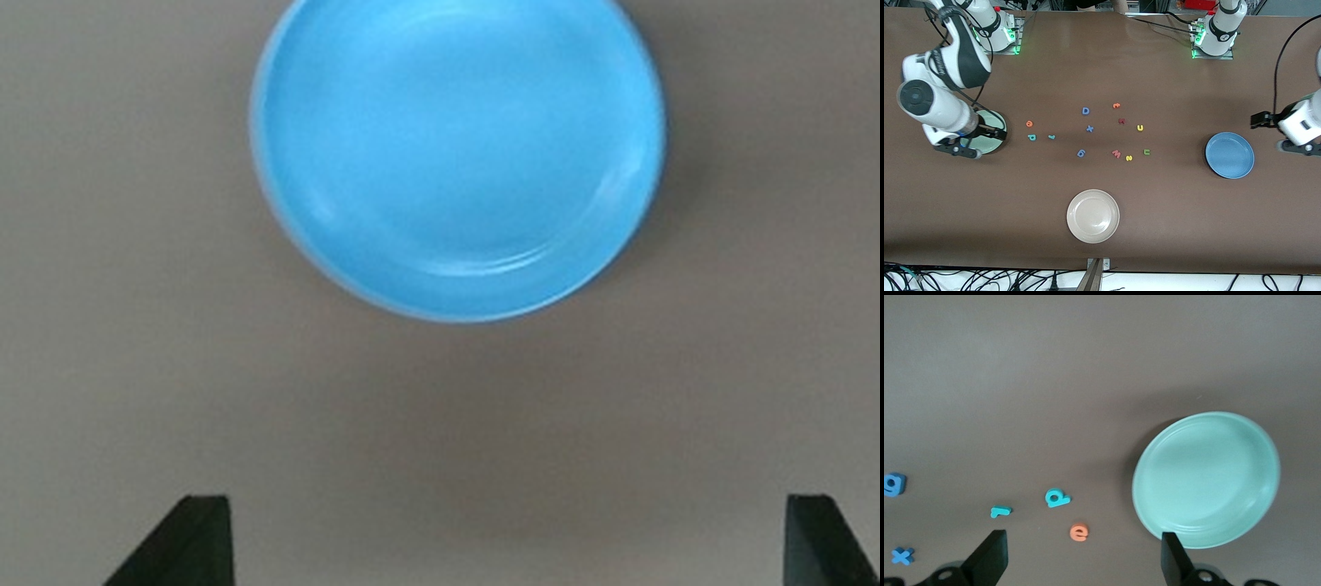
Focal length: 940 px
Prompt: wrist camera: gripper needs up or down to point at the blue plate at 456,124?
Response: up

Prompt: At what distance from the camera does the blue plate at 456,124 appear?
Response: approximately 18.6 inches

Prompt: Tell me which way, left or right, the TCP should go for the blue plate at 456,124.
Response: left

